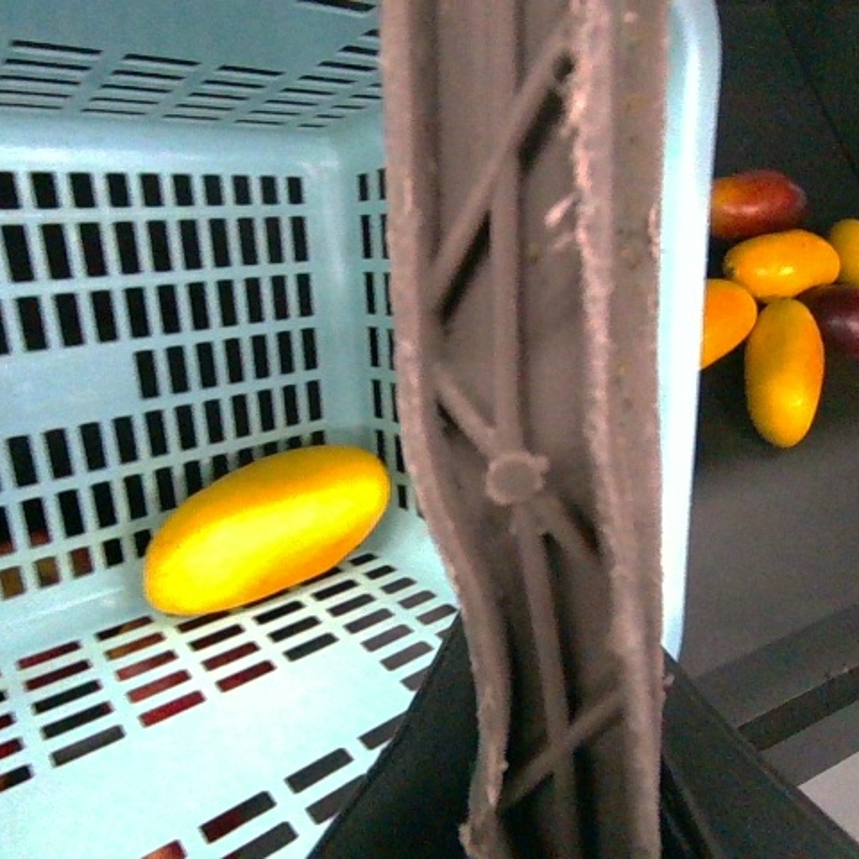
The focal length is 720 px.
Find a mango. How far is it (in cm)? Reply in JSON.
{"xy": [269, 527], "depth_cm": 30.3}
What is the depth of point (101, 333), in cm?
29.2
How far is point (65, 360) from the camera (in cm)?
28.7
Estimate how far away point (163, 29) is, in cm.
19.1
